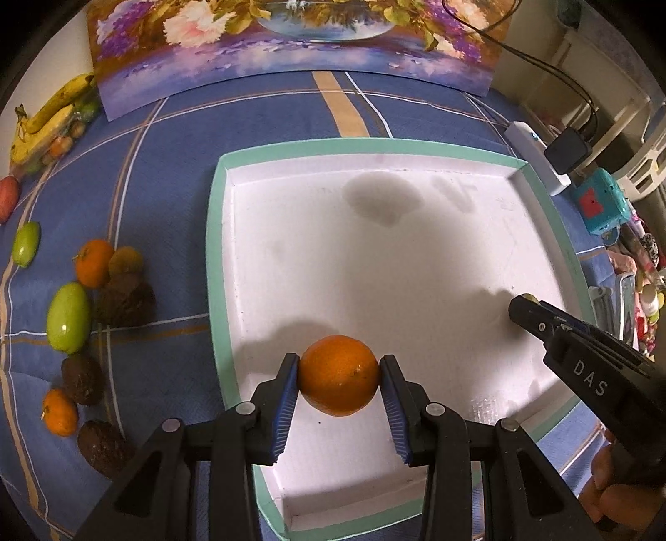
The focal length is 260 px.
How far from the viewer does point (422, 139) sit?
0.202 meters

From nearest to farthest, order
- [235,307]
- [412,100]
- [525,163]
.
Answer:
[235,307], [525,163], [412,100]

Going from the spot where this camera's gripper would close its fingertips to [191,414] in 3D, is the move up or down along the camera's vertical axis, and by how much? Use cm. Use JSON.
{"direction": "down", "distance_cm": 3.5}

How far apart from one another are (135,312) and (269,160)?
128 millimetres

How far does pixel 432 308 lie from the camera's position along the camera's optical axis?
154 millimetres

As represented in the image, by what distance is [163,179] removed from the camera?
0.515 ft

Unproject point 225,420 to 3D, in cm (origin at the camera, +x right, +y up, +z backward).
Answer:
(-3.5, -4.0, -6.8)

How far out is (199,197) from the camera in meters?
0.157

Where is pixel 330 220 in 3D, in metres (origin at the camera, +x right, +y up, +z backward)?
(-0.004, 0.047, -0.163)

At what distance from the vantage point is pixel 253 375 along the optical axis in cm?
12.9

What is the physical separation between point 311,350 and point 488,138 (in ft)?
1.075

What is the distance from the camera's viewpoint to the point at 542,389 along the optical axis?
14.8cm

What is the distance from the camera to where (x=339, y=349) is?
0.347ft

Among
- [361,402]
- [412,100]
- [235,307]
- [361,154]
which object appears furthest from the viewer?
[412,100]

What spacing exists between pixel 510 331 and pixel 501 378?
37 mm

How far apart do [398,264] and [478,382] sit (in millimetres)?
96

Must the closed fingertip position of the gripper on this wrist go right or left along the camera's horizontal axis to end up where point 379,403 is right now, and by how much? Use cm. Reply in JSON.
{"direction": "right", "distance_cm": 2.5}

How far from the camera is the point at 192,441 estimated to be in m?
0.062

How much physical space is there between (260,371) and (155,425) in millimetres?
81

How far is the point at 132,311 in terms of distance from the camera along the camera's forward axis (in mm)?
110

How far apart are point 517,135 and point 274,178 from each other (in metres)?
0.335

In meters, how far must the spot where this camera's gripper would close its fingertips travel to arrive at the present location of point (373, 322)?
0.032

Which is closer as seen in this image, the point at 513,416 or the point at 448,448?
the point at 448,448

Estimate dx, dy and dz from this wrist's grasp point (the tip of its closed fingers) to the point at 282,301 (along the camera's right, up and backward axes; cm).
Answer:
(-3.0, 3.0, -1.3)

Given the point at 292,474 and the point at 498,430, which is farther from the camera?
the point at 292,474

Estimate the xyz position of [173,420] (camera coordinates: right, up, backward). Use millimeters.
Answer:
(-54, -43, -64)
